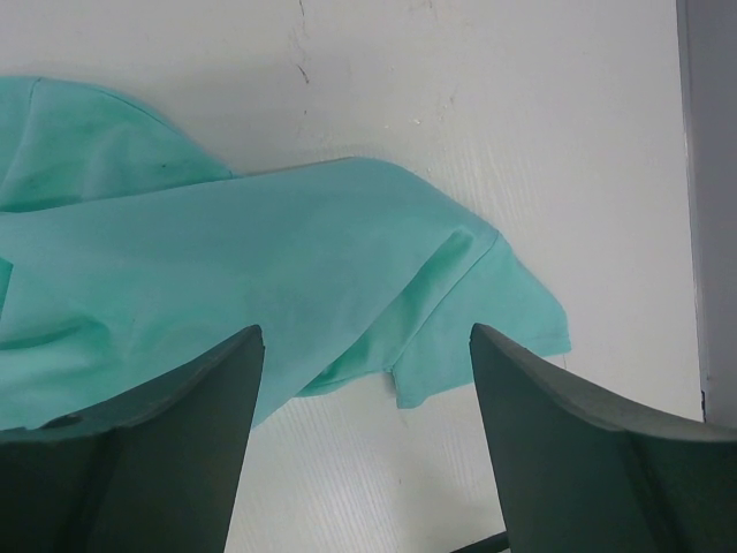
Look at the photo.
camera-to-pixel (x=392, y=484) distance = 371 mm.
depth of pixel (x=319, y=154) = 307 mm.
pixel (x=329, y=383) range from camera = 336 mm.
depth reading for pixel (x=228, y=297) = 281 mm.
